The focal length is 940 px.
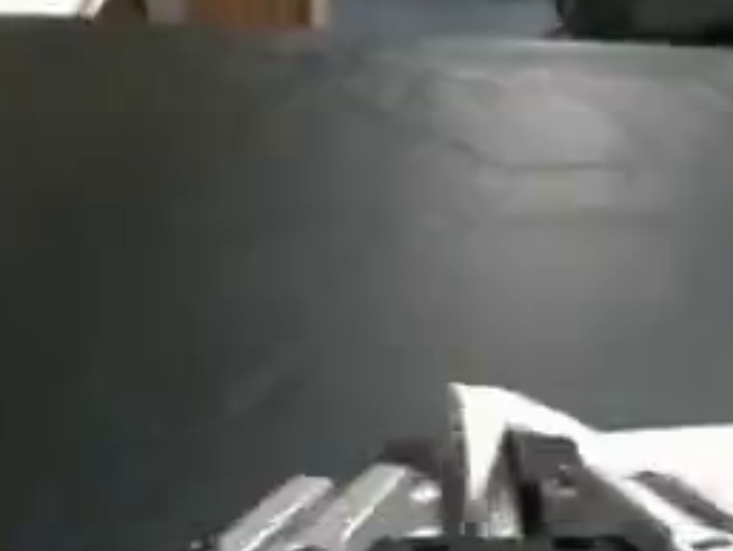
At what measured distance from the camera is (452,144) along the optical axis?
1.285 ft

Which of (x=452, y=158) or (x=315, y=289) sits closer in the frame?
(x=315, y=289)

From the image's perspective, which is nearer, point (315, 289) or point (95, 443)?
point (95, 443)

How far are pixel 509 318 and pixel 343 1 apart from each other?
9.127ft

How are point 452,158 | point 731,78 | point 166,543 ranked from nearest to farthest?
point 166,543 < point 452,158 < point 731,78

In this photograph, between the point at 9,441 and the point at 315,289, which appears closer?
the point at 9,441

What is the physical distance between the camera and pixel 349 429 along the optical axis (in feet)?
0.855

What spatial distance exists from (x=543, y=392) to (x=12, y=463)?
14.4 centimetres

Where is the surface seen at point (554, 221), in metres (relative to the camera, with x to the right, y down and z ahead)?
(0.071, -0.020, 0.346)

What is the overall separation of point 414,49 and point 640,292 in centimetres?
21.1

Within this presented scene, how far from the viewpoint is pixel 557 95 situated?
1.420 feet

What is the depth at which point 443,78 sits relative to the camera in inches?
17.48

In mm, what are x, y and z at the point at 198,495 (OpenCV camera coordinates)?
(-41, 55, 242)

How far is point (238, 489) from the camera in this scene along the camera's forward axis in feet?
0.798

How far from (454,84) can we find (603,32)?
1.233 metres

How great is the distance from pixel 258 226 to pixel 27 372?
0.316ft

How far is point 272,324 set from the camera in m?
0.296

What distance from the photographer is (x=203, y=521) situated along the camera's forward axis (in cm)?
23.6

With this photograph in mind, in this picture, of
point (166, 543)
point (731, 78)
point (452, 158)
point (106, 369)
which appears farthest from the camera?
point (731, 78)

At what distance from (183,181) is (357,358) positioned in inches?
4.76

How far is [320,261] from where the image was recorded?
12.75 inches

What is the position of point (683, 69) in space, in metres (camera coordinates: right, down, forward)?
(0.161, -0.104, 0.462)

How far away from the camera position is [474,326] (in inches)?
11.66
